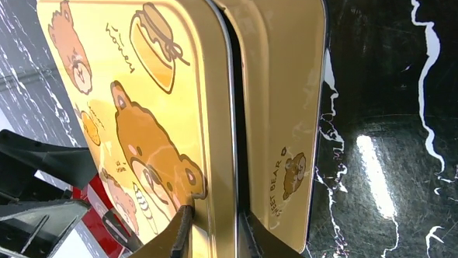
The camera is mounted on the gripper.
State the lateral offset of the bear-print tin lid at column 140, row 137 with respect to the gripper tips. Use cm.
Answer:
left 4.0 centimeters
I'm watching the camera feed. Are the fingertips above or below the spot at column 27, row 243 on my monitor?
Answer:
above
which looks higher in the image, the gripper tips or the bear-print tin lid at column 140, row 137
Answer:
the bear-print tin lid at column 140, row 137
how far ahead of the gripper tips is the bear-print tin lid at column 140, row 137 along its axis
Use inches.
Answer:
about 1.4 inches
